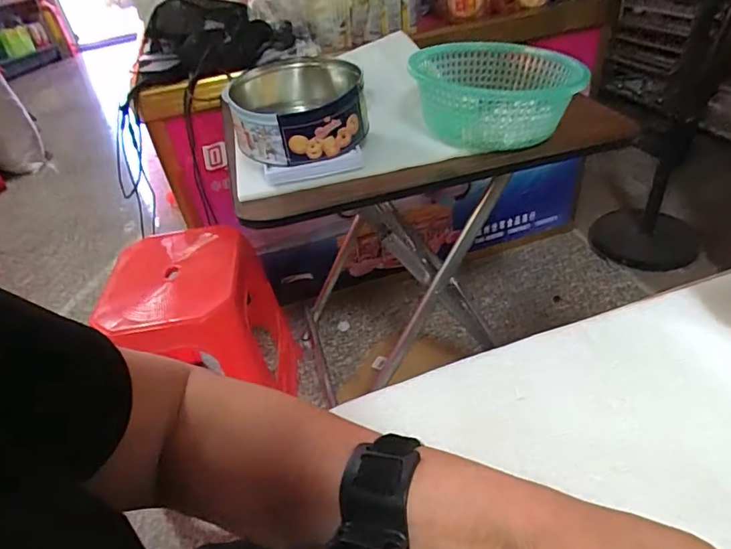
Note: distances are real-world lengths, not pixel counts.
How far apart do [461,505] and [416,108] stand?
0.628 m

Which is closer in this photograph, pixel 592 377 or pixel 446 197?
pixel 592 377

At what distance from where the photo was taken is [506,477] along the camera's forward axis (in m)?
0.241

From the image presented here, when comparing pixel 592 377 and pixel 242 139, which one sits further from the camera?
pixel 242 139

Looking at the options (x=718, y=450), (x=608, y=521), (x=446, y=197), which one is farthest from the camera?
(x=446, y=197)

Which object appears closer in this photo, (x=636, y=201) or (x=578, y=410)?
(x=578, y=410)

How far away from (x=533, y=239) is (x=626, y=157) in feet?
1.324

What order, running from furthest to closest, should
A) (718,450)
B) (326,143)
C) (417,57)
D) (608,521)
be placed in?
(417,57) > (326,143) > (718,450) > (608,521)

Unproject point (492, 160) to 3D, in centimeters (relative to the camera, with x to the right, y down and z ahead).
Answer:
(17.7, -15.9, 69.5)

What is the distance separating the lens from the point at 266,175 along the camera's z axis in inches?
26.42

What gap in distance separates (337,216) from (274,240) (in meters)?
0.178

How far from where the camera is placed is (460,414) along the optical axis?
13.22 inches

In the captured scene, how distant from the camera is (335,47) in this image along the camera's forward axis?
4.074 feet

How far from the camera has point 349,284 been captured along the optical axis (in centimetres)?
155.1

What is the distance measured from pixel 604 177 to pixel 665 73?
51.7 centimetres

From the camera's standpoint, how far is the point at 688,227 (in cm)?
161.5

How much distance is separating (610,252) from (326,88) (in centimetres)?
132.4

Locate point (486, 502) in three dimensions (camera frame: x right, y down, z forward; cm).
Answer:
(5.7, 10.7, 23.5)

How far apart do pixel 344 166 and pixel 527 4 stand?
0.892 meters

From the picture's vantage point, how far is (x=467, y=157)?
700mm

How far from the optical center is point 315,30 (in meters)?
1.191

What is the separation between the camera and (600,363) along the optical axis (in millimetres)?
337

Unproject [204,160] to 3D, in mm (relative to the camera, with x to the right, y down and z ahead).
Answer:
(-394, -280, 1222)
